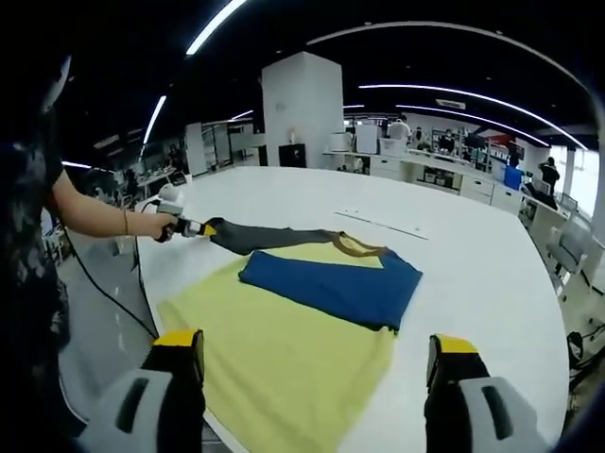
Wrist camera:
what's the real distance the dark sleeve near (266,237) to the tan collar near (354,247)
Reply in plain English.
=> Straight line: 0.221 m.
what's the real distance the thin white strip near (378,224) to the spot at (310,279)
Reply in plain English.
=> Straight line: 0.302 m.
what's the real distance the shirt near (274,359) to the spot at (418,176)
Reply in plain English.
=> Straight line: 4.699 m.
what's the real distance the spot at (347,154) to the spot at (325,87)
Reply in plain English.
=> Straight line: 1.316 m.
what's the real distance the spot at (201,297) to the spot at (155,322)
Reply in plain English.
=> Straight line: 0.109 m.
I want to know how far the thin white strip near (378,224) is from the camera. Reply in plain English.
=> Roughly 0.552 m.
